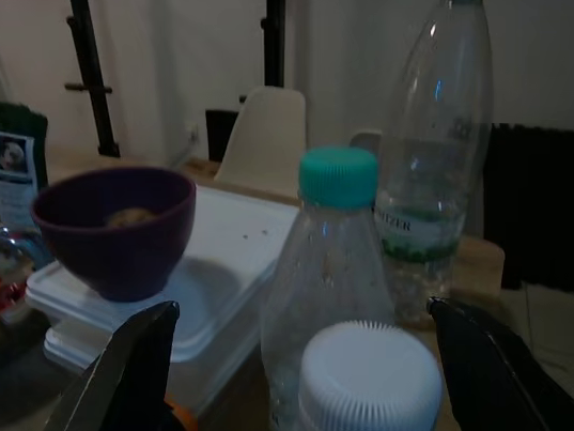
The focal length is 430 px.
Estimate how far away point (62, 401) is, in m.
0.07
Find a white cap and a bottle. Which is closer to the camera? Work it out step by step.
White cap: at (371, 379), depth ~ 8.5 cm
Bottle: at (435, 136), depth ~ 28.5 cm
Depths: 8.5 < 28.5
Closer to the camera: white cap
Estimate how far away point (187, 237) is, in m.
0.27
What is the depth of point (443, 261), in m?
0.33
